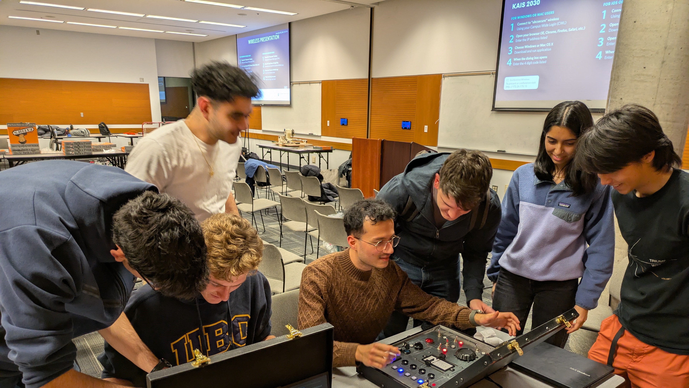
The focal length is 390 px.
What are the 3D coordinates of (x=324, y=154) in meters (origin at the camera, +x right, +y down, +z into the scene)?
(-0.44, -0.87, 8.56)

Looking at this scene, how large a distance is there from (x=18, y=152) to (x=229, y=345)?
222 inches

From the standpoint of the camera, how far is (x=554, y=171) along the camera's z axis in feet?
5.21

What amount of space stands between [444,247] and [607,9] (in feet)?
13.9

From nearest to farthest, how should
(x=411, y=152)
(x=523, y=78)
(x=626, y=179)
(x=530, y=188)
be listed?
(x=626, y=179), (x=530, y=188), (x=411, y=152), (x=523, y=78)

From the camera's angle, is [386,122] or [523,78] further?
[386,122]

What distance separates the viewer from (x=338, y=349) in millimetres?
1191

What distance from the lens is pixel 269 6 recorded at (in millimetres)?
7223

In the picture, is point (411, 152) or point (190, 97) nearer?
point (411, 152)

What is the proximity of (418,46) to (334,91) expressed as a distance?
214 cm

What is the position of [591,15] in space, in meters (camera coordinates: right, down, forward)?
(2.81, -2.03, 4.39)

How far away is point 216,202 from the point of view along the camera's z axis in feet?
5.40

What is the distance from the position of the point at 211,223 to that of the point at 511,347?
0.88 metres

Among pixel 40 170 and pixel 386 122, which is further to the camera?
pixel 386 122

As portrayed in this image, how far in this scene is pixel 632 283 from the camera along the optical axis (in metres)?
1.38

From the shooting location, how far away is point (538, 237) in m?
1.57

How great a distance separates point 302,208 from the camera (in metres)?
3.65

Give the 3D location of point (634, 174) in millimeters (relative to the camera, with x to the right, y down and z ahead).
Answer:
(907, -60, 1204)

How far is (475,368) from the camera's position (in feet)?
3.18

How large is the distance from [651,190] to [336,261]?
3.62 feet

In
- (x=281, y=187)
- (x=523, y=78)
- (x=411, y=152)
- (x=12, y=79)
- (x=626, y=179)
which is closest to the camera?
(x=626, y=179)

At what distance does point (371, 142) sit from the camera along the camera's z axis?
502 cm

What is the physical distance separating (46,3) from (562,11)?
28.2ft
